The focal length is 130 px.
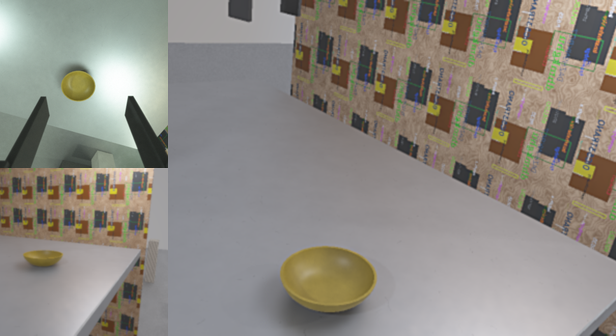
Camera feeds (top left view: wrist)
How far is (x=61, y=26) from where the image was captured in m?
0.34

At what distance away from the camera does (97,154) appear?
1.49 meters

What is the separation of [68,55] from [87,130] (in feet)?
1.00

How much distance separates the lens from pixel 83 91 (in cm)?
42.6

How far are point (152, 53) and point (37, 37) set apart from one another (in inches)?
13.15

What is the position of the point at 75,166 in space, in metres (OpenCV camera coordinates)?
(-0.099, 1.009, 1.573)

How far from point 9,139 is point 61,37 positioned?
1.50 metres

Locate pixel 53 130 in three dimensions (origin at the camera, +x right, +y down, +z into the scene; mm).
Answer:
(-322, 502, 1378)

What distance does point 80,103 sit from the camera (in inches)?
17.84

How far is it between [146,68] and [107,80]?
125 mm

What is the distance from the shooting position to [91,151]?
1530 millimetres

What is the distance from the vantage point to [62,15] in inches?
13.12

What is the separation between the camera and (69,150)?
1518 mm

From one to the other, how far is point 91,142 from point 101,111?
3.745 feet

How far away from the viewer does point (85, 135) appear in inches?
55.73

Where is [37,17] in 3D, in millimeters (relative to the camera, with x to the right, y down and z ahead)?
(-121, -172, 334)

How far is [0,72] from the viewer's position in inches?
15.70
